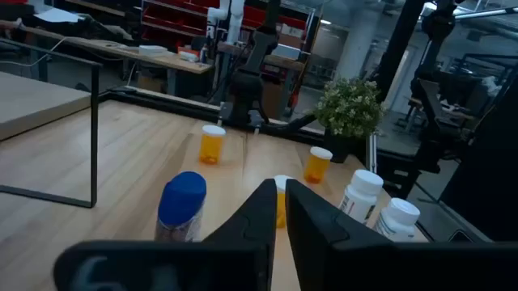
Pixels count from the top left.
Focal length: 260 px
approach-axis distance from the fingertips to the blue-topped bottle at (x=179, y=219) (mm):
114
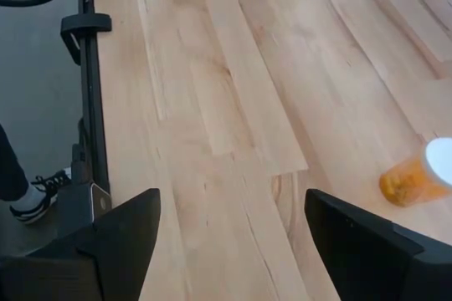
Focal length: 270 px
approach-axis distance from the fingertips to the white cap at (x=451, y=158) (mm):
101
